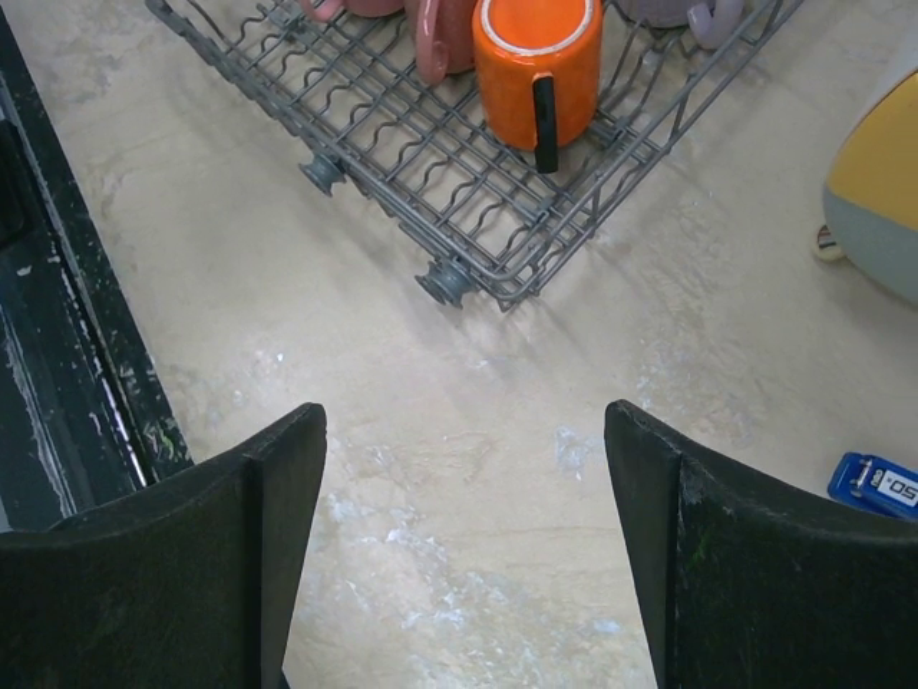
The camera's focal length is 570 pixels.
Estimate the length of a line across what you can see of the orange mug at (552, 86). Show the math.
True size ≈ 8.2 cm
Opposite edges: (479, 86), (598, 86)
Size in the image = 598 - 479 = 119 px
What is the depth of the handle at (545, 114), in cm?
36.2
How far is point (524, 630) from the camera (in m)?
0.362
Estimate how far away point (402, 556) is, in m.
0.385
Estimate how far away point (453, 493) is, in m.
0.389
